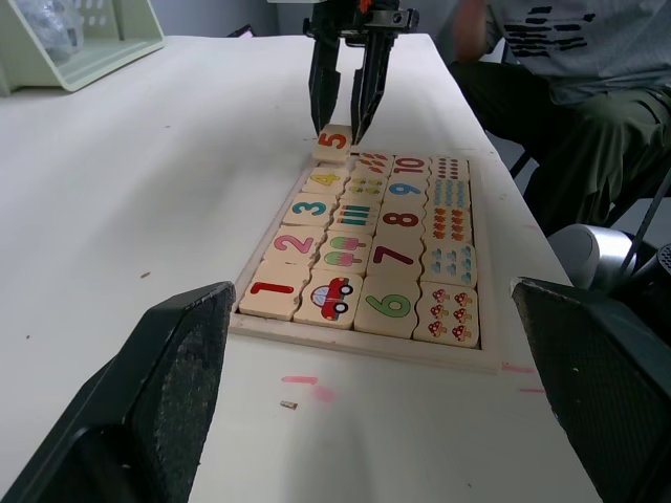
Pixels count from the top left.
The small tile at (329, 299) is roughly 1.1 inches across.
The distance between the lens and the puzzle board at (369, 264) is 8.6 inches.
Straight-line distance, the small tile at (329, 299) to the puzzle board at (369, 264): 1.3 inches.
